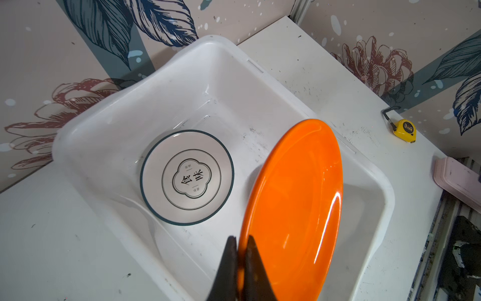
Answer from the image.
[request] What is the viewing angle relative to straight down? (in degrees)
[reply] about 23 degrees
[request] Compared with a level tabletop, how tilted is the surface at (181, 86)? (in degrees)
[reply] about 88 degrees
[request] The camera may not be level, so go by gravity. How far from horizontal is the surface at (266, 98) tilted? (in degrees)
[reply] about 88 degrees
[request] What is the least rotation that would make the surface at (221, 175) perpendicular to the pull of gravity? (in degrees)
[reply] about 12 degrees
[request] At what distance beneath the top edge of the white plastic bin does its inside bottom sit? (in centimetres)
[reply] about 14cm
